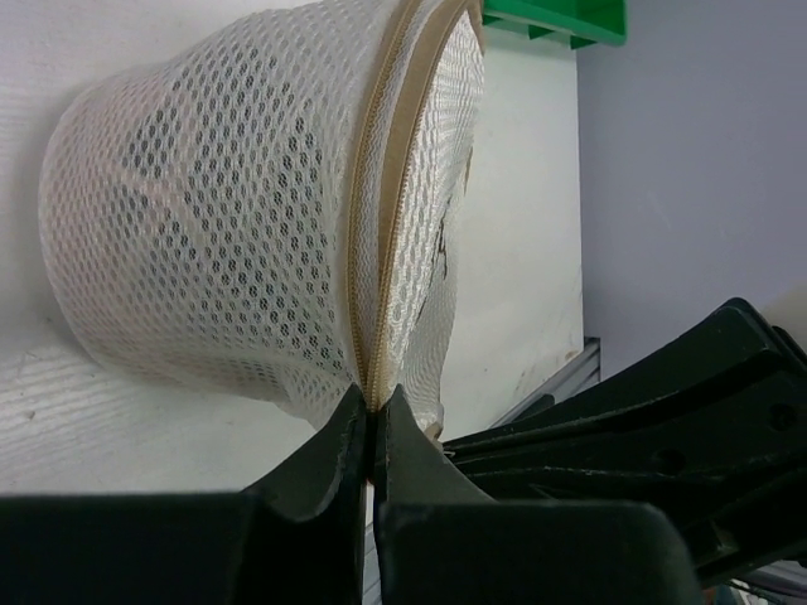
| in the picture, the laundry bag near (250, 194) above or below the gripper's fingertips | above |
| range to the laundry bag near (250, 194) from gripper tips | 6.8 centimetres |
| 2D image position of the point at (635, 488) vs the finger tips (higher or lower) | lower |
